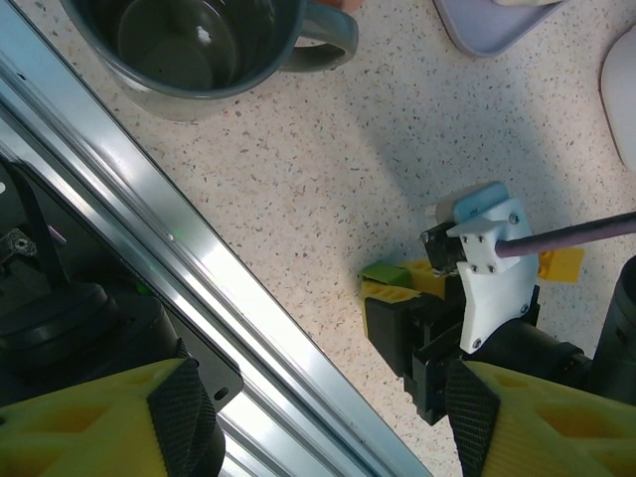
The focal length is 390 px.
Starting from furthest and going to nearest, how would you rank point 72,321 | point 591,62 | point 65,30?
point 591,62
point 65,30
point 72,321

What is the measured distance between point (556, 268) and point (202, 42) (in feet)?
1.079

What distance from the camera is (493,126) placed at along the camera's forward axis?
31.9cm

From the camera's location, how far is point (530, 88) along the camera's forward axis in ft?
1.067

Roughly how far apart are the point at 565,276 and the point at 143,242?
0.345 metres

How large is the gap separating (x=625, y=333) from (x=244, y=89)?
6.11 inches

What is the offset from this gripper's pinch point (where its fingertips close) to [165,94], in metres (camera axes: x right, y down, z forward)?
(-0.052, -0.082, 0.036)

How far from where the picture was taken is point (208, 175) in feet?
0.805

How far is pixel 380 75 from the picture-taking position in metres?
0.274

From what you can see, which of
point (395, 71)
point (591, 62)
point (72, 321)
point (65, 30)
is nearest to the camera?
point (72, 321)

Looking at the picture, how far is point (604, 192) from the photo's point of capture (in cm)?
38.4

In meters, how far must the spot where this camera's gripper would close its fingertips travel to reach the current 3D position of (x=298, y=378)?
0.219

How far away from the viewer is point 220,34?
0.746 feet

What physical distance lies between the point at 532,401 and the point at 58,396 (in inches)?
3.35

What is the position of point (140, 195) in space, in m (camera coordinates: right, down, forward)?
(-0.107, -0.026, 0.233)

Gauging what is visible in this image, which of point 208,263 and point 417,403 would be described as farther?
point 208,263

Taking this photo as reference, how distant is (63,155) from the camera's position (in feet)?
0.706

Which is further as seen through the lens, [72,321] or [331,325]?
[331,325]

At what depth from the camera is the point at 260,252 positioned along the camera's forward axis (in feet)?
0.878

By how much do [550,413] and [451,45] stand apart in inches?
11.44

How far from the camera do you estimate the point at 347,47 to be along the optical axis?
167 mm

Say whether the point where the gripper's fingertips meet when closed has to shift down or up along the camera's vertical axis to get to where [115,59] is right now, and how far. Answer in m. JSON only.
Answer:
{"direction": "up", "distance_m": 0.090}

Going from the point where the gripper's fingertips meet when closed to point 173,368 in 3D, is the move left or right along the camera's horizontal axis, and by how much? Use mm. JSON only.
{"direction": "left", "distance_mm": 32}

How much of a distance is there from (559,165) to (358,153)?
0.210 metres

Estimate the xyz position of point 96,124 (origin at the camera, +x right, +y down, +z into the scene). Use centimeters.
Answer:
(-12.6, -6.4, 21.8)

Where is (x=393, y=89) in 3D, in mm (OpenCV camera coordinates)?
(55, -107, 280)

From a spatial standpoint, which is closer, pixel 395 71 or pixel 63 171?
pixel 63 171
